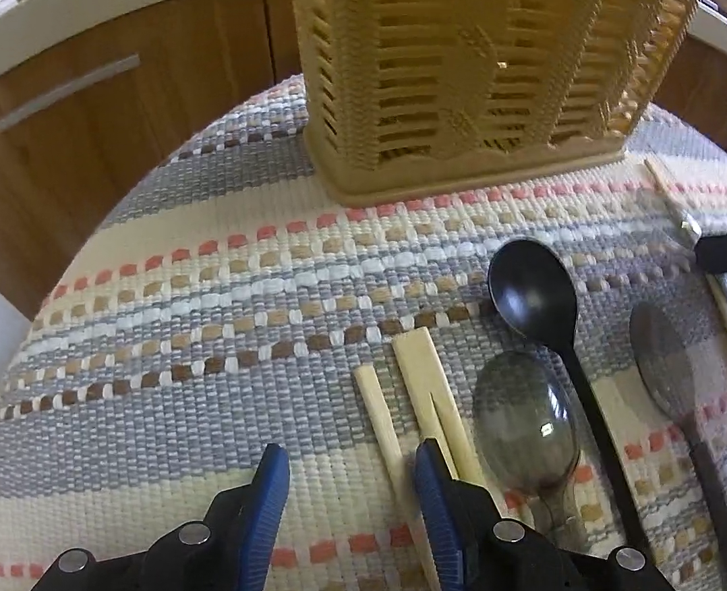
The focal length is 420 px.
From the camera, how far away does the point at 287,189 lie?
0.18 meters

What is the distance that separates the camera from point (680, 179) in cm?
20.1

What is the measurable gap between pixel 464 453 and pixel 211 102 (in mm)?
329

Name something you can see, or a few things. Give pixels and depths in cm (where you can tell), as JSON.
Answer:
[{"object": "single chopstick", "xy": [383, 426], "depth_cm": 12.6}, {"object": "striped woven cloth", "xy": [193, 379], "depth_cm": 13.5}, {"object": "black spoon", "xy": [533, 295], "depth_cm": 13.8}, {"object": "smoky clear spoon", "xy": [527, 430]}, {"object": "slatted beige basket", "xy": [483, 42], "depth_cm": 11.8}, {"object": "grey spoon", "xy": [666, 366], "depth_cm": 13.7}]

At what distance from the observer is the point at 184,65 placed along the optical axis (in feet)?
0.89

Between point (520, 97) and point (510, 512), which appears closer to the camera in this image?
point (510, 512)

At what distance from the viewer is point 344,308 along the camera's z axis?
14.9 centimetres

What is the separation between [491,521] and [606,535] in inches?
2.66

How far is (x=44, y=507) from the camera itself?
0.11 m

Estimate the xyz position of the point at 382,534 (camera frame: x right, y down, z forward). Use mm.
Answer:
(6, 71, 109)

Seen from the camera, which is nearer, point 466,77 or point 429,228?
point 466,77

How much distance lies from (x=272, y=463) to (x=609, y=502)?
0.11 m

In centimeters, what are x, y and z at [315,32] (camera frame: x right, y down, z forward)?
(-1.6, -9.2, 12.2)

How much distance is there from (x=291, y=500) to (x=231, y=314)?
0.07 meters

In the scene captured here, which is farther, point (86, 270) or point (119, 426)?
point (86, 270)

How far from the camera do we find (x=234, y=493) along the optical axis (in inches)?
3.44

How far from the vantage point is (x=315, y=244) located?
16.4 centimetres

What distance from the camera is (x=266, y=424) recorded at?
0.416 feet
